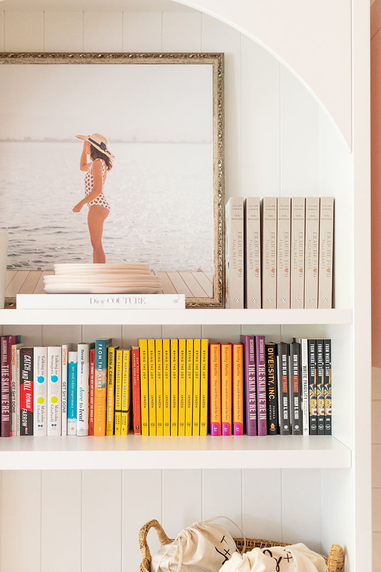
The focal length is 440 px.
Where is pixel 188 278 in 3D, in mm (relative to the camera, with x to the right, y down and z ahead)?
(-7, -21, 1313)

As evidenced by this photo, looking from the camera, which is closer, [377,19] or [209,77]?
[377,19]

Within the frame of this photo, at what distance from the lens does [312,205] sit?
1.17 m

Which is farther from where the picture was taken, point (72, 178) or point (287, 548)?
point (72, 178)

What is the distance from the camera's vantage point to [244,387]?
1.18 metres

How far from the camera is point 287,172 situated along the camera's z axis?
4.42ft

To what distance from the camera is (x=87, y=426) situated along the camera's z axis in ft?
3.87

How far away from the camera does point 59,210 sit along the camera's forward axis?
132 cm

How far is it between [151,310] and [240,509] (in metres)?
0.73

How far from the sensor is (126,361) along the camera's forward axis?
1.18 metres

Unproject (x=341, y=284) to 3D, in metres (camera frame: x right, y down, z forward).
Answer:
(0.38, 0.00, 1.11)

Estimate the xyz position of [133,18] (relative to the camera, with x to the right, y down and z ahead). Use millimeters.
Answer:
(-172, -814, 1341)

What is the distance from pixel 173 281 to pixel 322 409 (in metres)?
0.55

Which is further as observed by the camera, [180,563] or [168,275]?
[168,275]

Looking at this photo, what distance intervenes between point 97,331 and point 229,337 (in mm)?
399

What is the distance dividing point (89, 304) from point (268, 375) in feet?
1.67

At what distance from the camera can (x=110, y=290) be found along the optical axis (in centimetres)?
105

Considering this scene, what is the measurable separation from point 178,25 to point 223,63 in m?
0.18

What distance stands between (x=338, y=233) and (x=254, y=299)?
28 cm

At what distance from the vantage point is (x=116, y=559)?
131 cm

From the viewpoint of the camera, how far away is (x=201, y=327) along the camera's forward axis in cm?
133
